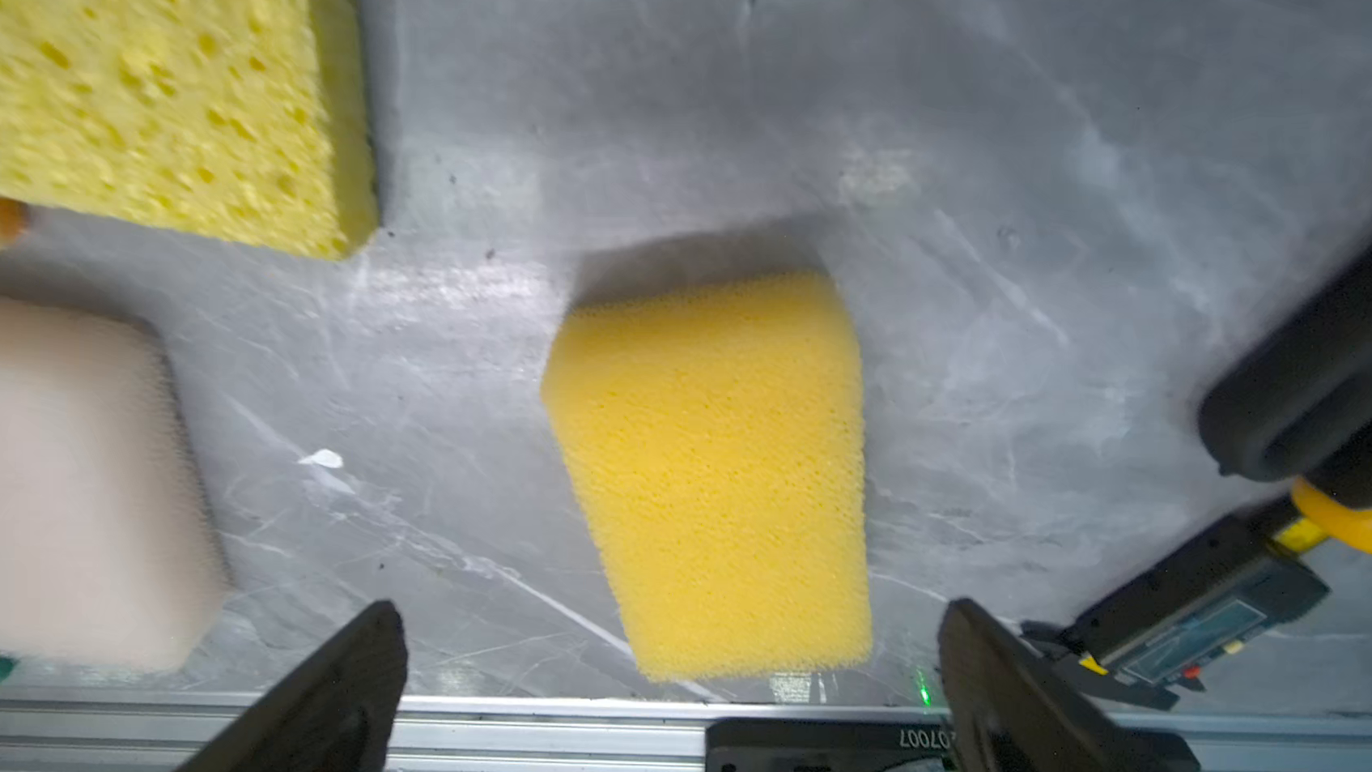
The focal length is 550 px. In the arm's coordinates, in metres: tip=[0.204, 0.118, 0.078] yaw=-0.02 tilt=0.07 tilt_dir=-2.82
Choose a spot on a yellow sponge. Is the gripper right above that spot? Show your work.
Yellow sponge: at (719, 468)
Where the gripper would land: (674, 459)
Offset right in the image ~ 0.010 m
Offset up in the image ~ -0.003 m
Image right, in the arm's axes = (cos(yaw), sin(yaw)) = (cos(-0.02), sin(-0.02)) = (1.000, -0.020)
Image up, in the arm's axes = (-sin(yaw), cos(yaw)) = (0.020, 1.000)
Move = offset right * image right + offset up * image up = 0.010 * (1.000, -0.020) + (-0.003) * (0.020, 1.000) = (0.010, -0.003) m
New position = tip + move = (0.204, 0.118) + (0.010, -0.003) = (0.214, 0.115) m
Distance to move = sqrt(0.010**2 + (-0.003)**2) = 0.010 m
Lined up (within 0.02 m)? 0.010 < 0.02, so yes
